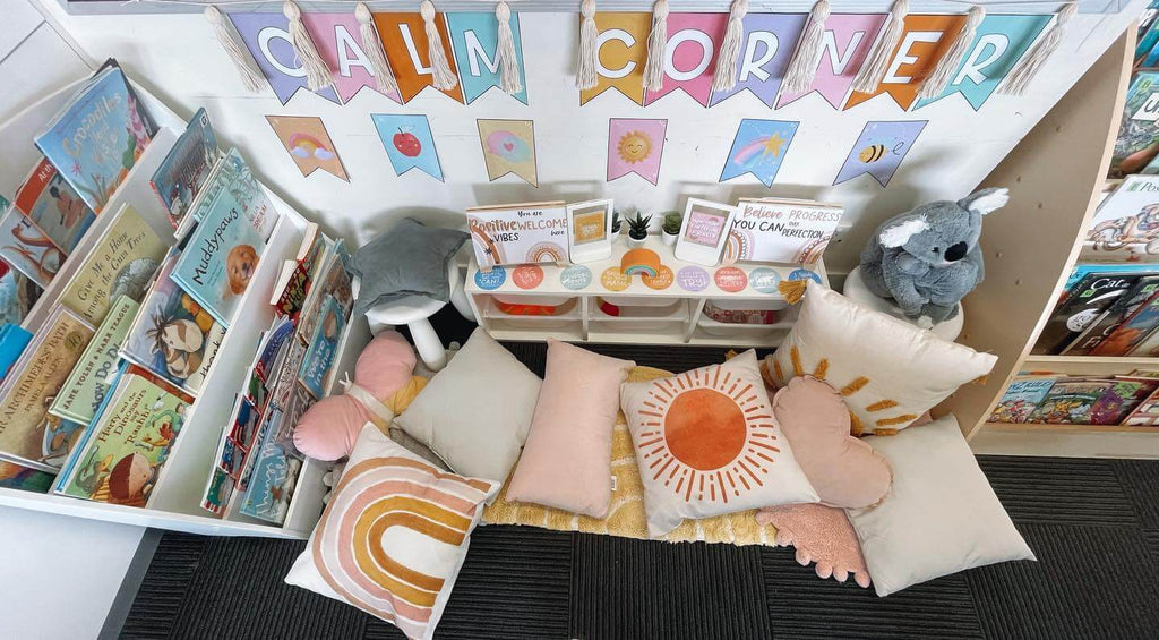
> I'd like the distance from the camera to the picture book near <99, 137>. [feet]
Roughly 3.9 feet.
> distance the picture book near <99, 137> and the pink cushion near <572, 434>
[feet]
Somewhere around 3.8 feet.
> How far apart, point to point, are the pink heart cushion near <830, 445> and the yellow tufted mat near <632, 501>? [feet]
It comes to 1.7 feet.
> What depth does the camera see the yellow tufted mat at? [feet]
It's roughly 5.3 feet from the lens.
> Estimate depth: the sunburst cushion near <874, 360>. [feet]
I'd say 4.8 feet.
